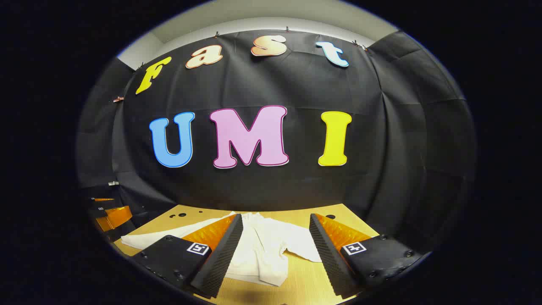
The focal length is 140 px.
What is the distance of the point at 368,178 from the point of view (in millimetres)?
652

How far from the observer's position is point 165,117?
0.522 m

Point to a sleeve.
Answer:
[169,235]

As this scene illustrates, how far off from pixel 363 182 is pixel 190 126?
1015mm

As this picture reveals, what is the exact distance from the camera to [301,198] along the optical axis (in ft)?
2.317

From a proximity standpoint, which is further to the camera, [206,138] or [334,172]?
[334,172]

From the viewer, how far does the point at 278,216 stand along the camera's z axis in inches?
26.61

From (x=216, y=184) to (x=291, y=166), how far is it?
40.2cm

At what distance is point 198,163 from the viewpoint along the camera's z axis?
623mm

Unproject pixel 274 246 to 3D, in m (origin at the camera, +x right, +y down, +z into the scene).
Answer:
(0.009, 0.385, 0.404)

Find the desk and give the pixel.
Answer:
(305, 279)

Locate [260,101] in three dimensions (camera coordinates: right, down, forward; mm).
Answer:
(-52, -289, 592)

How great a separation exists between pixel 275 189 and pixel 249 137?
0.327m

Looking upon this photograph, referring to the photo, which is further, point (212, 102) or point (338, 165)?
point (338, 165)

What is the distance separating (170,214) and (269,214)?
0.627 metres

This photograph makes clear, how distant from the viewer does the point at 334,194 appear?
70.3 centimetres

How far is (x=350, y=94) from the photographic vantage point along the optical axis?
612mm

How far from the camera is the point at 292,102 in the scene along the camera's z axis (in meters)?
0.605

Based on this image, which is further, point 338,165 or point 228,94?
point 338,165
